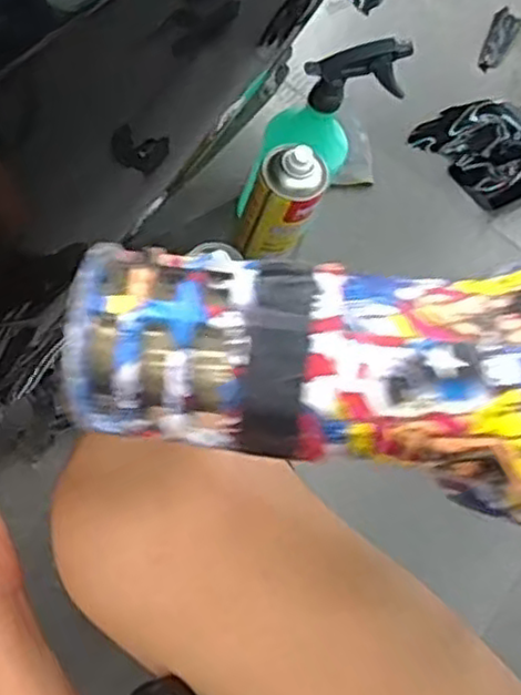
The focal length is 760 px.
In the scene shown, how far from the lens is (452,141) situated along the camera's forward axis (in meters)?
1.070

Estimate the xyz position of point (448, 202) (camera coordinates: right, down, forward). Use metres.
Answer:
(0.245, -0.200, 1.070)

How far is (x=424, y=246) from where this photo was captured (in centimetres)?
107.5

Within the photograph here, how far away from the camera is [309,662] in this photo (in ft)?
1.089

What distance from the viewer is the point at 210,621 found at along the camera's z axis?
31.6cm

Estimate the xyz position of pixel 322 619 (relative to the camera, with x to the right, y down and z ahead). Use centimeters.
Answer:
(2.2, 10.7, 32.9)

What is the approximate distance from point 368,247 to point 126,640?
31.45 inches

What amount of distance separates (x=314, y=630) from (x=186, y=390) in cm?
15.8

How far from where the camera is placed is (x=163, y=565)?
12.15 inches

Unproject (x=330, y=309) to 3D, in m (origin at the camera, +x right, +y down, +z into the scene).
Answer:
(0.018, -0.011, 0.214)

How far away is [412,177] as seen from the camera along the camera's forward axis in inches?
41.57

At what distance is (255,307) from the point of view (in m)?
0.213

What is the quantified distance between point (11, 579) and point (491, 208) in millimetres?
892

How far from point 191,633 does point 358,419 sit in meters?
0.147

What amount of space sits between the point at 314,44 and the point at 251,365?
105.8cm

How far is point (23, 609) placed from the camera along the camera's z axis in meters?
0.335

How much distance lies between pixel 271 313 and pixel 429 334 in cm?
4.2

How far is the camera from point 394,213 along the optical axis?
1.057m
